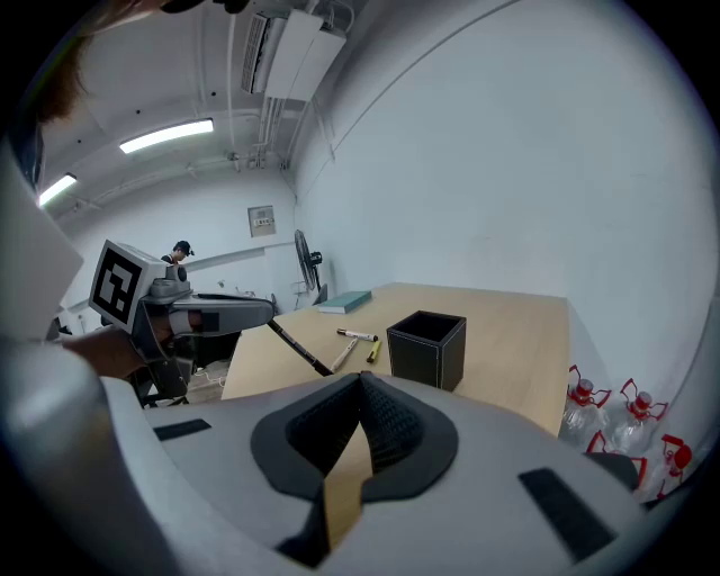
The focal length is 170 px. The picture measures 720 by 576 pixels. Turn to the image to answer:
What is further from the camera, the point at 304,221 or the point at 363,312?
the point at 304,221

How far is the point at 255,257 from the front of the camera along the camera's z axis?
2769 mm

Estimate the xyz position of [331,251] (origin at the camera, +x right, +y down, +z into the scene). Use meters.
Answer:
(-0.360, -0.448, 2.025)

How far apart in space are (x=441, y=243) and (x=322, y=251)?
5.776 ft

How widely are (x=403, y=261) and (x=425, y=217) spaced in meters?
0.321

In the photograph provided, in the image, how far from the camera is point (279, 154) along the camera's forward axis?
2.384 m

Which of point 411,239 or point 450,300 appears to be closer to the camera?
point 450,300

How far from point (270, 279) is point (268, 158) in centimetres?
223.3

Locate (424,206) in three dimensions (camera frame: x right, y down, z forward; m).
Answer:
(0.349, -0.448, 0.846)

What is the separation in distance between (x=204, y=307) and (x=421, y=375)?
261mm

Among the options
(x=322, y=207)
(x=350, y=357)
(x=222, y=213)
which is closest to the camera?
(x=350, y=357)

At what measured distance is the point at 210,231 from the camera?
229.9 centimetres

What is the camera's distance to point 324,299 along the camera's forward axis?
132.3cm

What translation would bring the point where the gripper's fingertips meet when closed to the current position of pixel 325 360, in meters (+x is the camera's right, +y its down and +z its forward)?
(-0.077, 0.121, 0.278)

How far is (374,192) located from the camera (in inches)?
45.38

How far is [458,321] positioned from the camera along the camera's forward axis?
0.745ft

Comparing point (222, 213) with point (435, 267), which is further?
point (222, 213)

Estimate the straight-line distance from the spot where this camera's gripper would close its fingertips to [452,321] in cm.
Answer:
19.3

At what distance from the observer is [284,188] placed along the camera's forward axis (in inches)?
111.16

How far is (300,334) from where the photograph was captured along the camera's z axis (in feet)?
1.827

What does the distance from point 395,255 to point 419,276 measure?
0.233m

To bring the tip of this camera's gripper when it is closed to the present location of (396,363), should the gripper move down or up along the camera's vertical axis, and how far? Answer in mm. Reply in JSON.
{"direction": "down", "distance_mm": 60}

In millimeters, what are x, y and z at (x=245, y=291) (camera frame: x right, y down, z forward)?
(-2092, 68, 2749)

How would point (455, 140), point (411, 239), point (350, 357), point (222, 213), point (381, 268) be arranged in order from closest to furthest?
point (350, 357) < point (455, 140) < point (411, 239) < point (381, 268) < point (222, 213)

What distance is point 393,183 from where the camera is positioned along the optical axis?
980mm

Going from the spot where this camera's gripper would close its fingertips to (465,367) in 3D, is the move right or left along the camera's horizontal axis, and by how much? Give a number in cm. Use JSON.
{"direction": "right", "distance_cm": 20.2}

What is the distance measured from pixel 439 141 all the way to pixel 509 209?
19.02 inches
